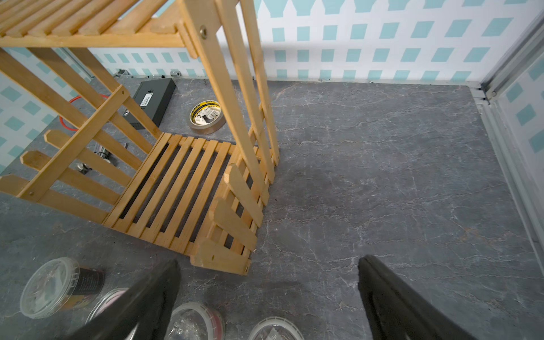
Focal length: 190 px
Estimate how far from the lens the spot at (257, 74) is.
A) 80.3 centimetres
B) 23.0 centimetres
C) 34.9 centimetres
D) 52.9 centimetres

B) 23.0 centimetres

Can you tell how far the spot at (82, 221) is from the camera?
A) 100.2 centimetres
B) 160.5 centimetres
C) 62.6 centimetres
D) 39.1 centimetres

D) 39.1 centimetres

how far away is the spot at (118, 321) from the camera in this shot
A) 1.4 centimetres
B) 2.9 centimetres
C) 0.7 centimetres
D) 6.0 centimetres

D) 6.0 centimetres

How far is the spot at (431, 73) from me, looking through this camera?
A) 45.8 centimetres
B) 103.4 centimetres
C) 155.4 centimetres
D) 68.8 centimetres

A) 45.8 centimetres

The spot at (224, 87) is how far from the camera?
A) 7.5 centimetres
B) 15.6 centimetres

B) 15.6 centimetres

